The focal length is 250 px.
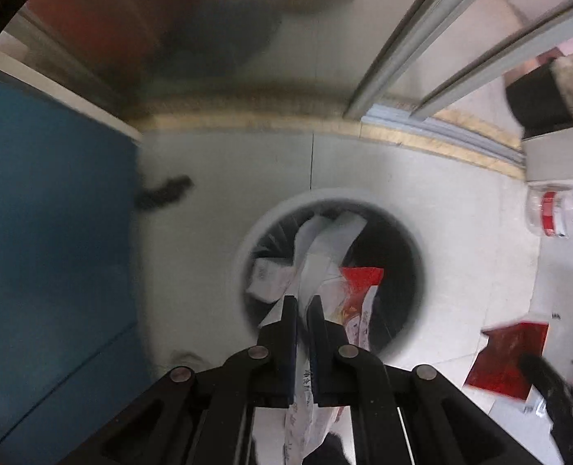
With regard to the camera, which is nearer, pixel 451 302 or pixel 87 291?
pixel 87 291

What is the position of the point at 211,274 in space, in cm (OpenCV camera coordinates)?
(-16.6, 9.1, 52.8)

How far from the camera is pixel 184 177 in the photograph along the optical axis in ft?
1.687

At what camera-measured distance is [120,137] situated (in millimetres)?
326

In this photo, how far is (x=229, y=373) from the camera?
0.220 feet

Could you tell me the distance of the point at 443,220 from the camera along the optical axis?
0.545 m

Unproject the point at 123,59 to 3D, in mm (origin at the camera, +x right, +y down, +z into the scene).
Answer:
(-298, -310, 296)

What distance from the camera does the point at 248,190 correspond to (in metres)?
0.525

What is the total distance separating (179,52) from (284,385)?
46.4cm

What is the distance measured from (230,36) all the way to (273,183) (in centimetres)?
31.5

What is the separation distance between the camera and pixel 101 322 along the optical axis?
0.294 meters

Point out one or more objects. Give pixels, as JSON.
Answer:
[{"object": "white-red wrapper", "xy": [331, 286]}]

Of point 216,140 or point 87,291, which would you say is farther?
point 216,140

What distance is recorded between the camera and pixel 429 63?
30.9 centimetres

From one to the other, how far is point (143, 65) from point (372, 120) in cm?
50.9

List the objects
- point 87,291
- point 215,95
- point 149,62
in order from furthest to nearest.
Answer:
point 215,95
point 149,62
point 87,291

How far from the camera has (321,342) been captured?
3.43 inches

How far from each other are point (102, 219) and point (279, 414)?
0.618 m
